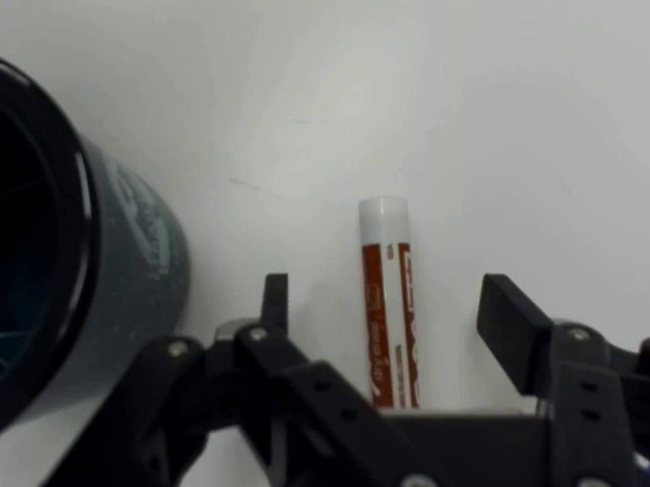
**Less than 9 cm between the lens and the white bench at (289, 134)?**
no

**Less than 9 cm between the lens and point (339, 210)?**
no

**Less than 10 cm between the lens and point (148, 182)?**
no

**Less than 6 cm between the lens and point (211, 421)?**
no

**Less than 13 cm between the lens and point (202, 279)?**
no

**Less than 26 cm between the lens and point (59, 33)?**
yes

